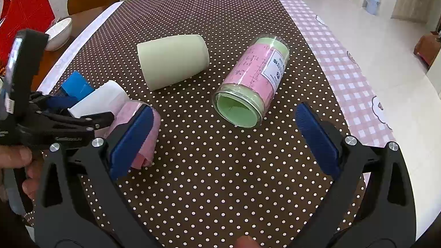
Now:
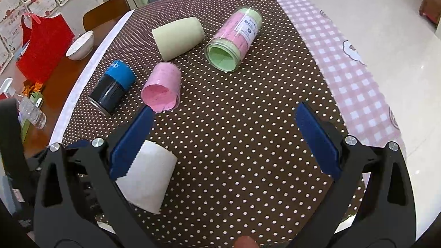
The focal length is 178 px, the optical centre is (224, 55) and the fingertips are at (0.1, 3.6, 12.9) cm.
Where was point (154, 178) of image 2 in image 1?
out of view
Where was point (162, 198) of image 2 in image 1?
out of view
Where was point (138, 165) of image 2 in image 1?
out of view
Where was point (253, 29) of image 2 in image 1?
[282, 73]
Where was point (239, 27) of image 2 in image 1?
[268, 70]
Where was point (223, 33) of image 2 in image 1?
[243, 76]
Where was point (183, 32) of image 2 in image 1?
[181, 56]
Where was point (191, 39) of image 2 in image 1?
[190, 67]
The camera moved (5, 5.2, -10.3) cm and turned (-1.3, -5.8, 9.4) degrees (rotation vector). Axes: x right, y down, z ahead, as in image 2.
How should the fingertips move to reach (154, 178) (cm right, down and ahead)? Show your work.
Same point in image 1: out of view, so can't triangulate
Depth ≈ 15.9 cm
Right of the camera ≈ -8.2 cm
Down from the camera ≈ 14.4 cm
Offset = (right, down, depth) - fingertips = (-8.2, 14.4, 15.9) - (0.1, 3.6, 12.9) = (-8.3, 10.8, 3.0) cm
If I closed now, would that point be between the fingertips? no
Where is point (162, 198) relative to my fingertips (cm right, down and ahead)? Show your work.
Same point in image 1: out of view, so can't triangulate
Depth ≈ 15.3 cm
Right of the camera ≈ -7.6 cm
Down from the camera ≈ 17.5 cm
Offset = (right, down, depth) - fingertips = (-7.6, 17.5, 15.3) - (0.1, 3.6, 12.9) = (-7.7, 13.9, 2.4) cm
If I closed now, would that point be between the fingertips? no
